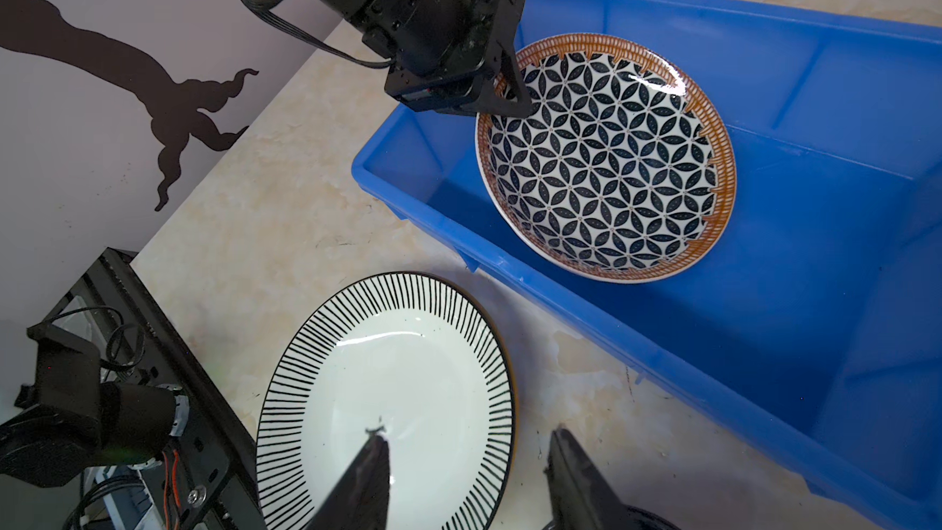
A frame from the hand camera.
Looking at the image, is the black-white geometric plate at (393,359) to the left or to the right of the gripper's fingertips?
Left.
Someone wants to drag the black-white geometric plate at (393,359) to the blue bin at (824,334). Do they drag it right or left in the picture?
Right.
